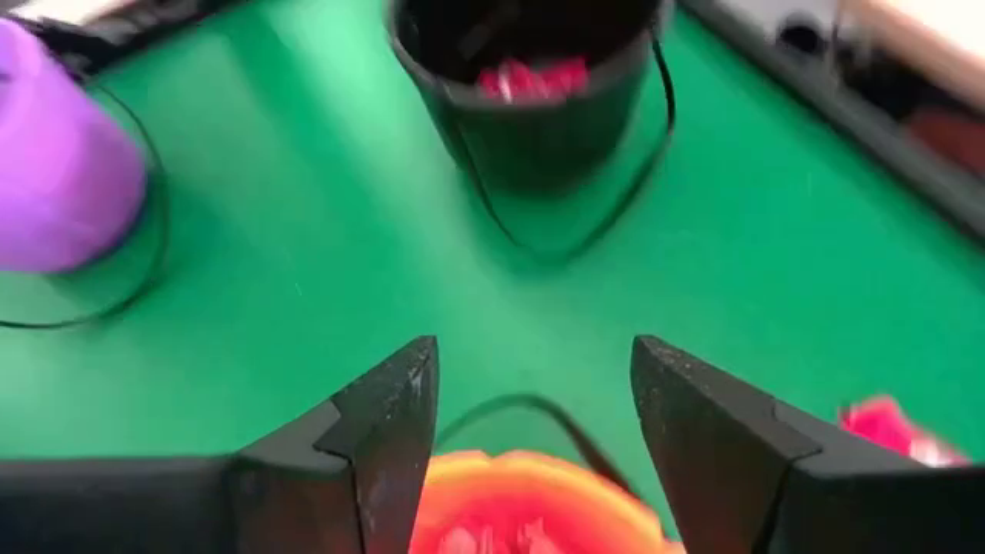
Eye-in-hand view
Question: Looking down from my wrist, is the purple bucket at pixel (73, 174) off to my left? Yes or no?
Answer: yes

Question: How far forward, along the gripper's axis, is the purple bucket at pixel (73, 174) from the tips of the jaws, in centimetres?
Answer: It's 27.4 centimetres.

